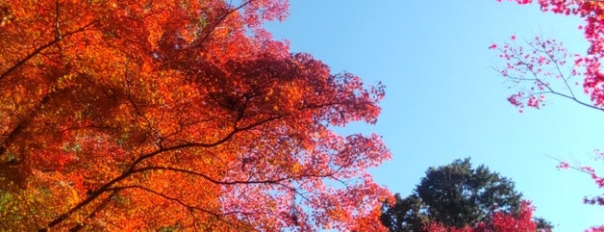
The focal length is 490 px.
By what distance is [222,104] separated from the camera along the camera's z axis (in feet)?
23.6

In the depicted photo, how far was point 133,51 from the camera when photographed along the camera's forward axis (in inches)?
281

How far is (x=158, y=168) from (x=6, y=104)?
235cm

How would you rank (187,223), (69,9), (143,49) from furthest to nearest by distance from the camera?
1. (187,223)
2. (143,49)
3. (69,9)

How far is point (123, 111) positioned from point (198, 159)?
149 centimetres

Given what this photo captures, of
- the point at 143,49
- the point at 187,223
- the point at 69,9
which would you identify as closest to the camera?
the point at 69,9

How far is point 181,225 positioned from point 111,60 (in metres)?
4.45

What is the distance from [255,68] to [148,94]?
1532 mm

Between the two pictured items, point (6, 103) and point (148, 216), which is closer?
point (6, 103)

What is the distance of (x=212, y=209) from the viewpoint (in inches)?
351

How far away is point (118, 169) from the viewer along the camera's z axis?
8.49m

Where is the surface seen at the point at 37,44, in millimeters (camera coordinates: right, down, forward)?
(-3481, -938, 6515)

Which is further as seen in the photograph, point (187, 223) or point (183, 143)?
point (187, 223)

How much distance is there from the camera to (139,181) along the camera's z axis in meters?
8.09

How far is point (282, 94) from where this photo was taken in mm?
6849

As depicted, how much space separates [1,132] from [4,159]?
0.61 metres

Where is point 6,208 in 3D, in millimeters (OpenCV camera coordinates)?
(-5315, 1659, 8850)

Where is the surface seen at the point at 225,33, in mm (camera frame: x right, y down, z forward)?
(-1869, -2020, 12095)

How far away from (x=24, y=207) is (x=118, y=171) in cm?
151

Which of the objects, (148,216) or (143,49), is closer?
(143,49)

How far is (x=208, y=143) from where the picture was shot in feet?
24.7

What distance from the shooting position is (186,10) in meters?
11.3

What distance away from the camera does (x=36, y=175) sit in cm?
742
